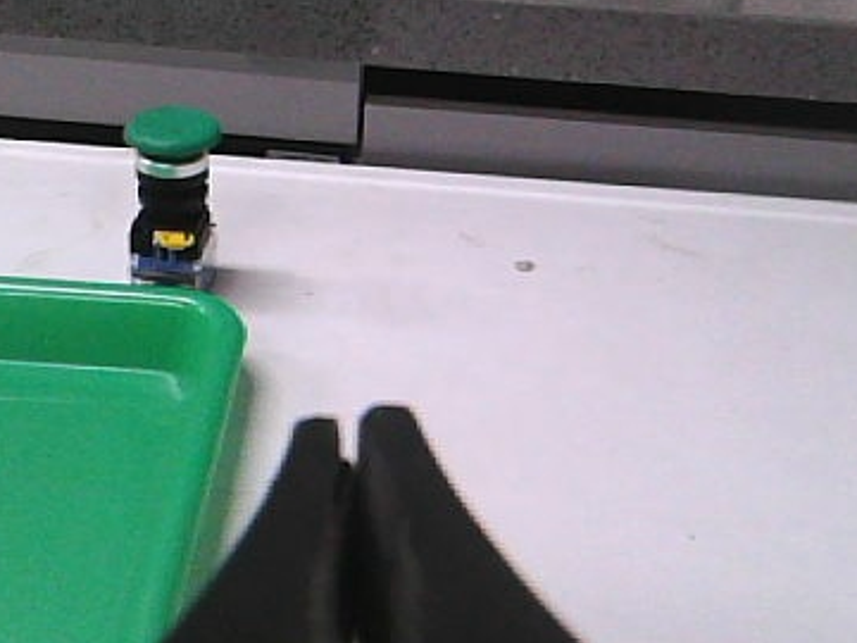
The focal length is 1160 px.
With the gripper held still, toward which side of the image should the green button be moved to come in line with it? right
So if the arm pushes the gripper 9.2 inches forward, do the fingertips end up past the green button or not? Nope
